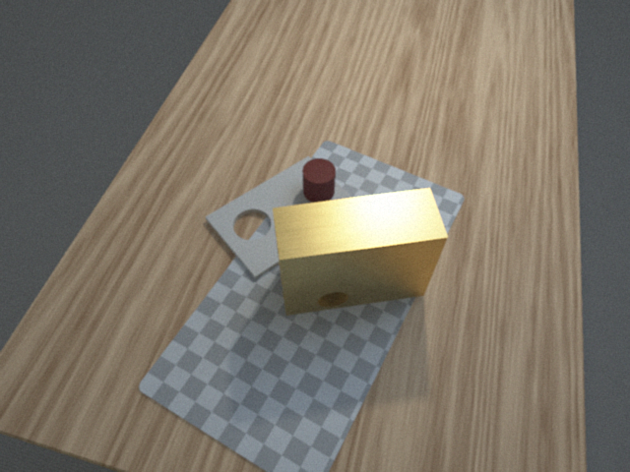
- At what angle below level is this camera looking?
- 56 degrees
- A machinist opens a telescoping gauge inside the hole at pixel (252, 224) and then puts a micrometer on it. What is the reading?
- 2.1 inches
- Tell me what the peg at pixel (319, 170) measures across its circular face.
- 1.8 inches
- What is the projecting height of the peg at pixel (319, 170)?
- 1.8 inches
